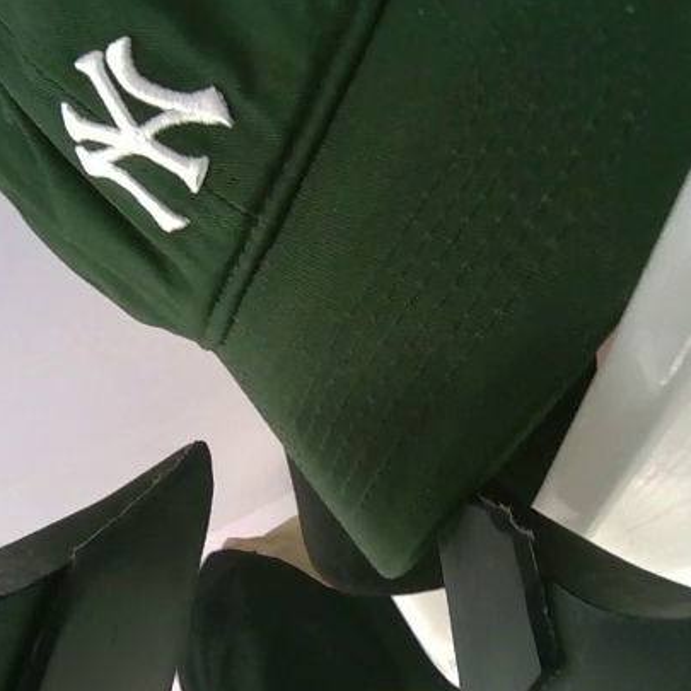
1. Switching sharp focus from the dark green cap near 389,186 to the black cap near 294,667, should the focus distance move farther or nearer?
farther
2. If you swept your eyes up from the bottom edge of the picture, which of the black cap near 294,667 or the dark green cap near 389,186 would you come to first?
the black cap
